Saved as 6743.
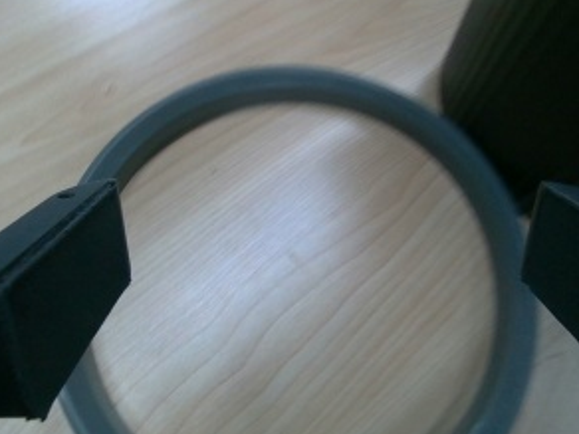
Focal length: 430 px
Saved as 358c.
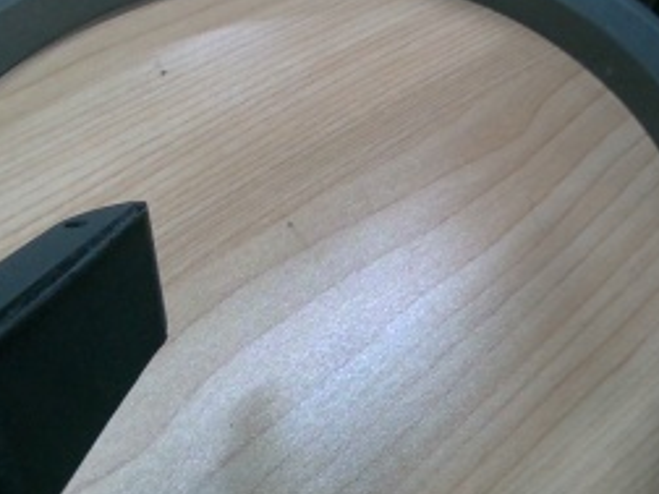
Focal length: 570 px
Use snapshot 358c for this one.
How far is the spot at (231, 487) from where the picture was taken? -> Its depth is about 12.9 cm.
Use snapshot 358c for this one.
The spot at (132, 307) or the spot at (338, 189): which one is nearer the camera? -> The spot at (132, 307) is nearer the lens.
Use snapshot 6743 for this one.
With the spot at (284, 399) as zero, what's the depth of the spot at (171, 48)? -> The spot at (171, 48) sits 7.9 cm further back.
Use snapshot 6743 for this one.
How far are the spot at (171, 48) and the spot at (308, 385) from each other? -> Somewhere around 23.4 cm.
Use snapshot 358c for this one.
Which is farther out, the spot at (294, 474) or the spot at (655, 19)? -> The spot at (655, 19), I'd say.
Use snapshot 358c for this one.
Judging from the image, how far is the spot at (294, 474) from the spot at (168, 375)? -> 3.8 cm
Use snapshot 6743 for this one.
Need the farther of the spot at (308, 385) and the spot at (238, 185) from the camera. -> The spot at (238, 185) is further away.
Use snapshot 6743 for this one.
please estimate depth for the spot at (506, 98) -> That's 21.8 cm.
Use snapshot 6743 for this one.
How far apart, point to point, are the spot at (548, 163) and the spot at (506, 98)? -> Just about 4.0 cm.
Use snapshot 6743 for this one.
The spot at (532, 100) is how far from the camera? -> Maybe 20.3 cm.
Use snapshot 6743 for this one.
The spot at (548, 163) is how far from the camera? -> 21.8 cm, roughly.
